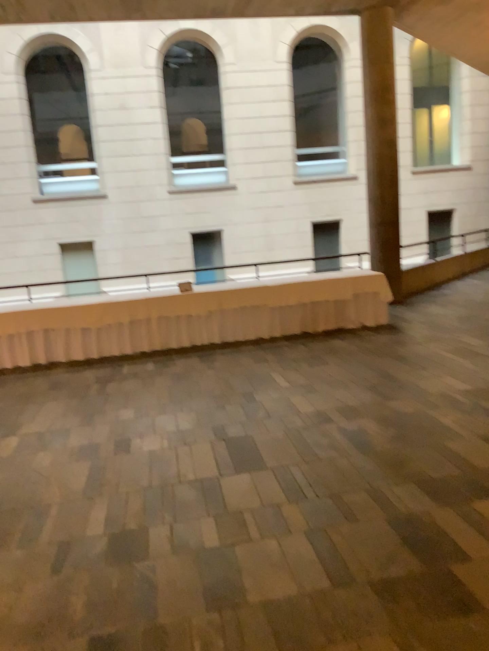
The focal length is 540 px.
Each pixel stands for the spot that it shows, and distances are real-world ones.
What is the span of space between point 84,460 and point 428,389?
2.94 metres

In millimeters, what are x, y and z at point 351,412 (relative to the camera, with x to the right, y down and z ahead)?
(882, 766, 4422)

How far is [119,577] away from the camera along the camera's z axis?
2.50 metres

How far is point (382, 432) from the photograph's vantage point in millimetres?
3939

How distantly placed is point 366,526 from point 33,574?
1645mm

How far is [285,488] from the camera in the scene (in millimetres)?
3223

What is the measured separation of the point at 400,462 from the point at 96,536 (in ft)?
6.14

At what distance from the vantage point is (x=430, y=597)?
86.3 inches

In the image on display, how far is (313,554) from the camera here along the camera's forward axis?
2.55 m

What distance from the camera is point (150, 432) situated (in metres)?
4.33

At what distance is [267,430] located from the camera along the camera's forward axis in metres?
4.19

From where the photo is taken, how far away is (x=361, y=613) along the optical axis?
214 cm

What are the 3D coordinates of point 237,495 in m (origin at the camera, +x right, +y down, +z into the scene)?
(-0.04, 1.05, 3.19)

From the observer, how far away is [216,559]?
8.44 feet

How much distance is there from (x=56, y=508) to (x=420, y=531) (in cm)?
207

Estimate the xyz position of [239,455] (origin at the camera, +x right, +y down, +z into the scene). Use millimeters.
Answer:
(-28, 953, 3764)
